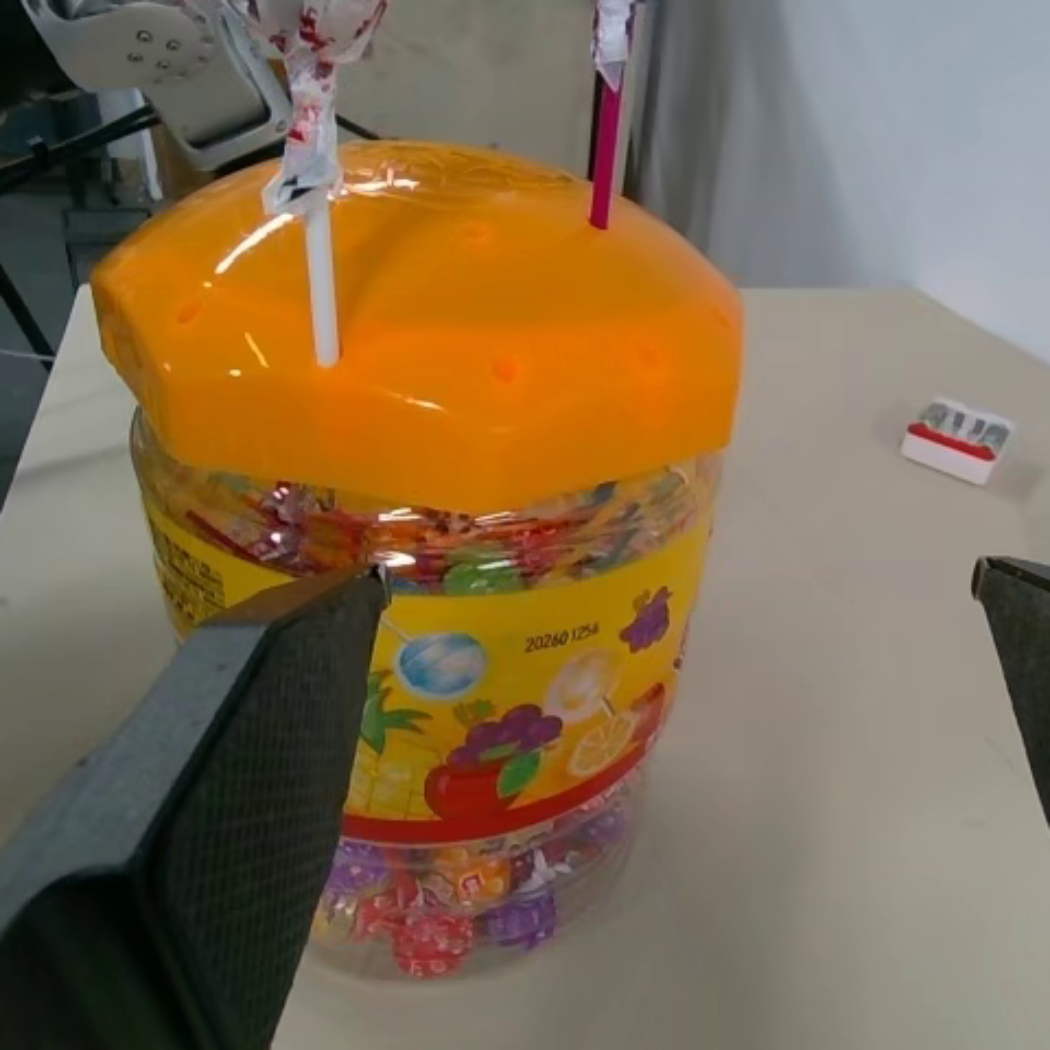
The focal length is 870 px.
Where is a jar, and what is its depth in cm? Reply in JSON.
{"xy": [445, 659], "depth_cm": 17.2}
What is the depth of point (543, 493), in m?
0.157
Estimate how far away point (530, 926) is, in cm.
24.9
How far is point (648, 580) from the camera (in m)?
0.187
